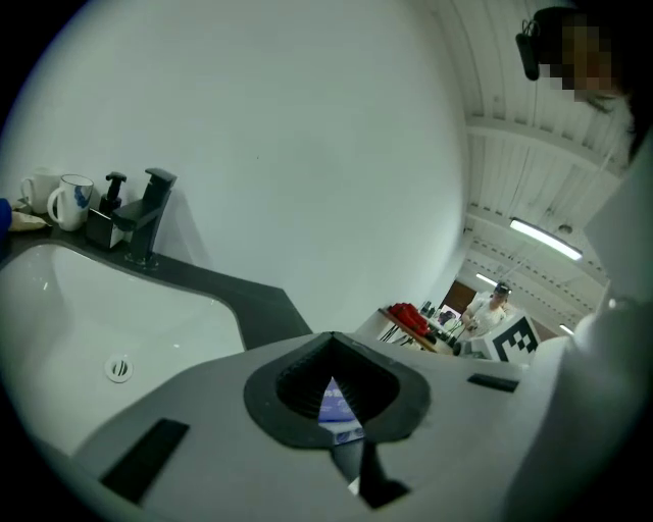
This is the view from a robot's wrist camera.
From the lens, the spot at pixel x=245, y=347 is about 0.219 metres away.
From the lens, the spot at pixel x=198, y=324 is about 0.240 metres away.
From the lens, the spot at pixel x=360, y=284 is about 0.822 metres away.
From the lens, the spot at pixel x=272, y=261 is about 0.449 metres away.
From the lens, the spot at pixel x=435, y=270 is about 2.064 metres away.
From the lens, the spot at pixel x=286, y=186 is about 0.376 metres away.
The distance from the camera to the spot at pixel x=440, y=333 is 2.081 metres.
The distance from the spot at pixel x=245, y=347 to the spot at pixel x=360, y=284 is 0.682 metres.
